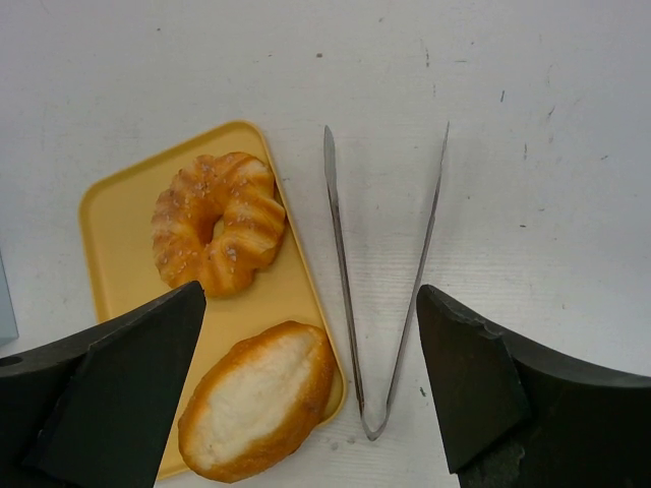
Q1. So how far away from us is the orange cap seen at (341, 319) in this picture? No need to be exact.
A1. I can't spot any orange cap.

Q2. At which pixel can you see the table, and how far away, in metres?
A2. (529, 81), 0.37 m

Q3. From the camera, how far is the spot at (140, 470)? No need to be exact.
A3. 0.10 m

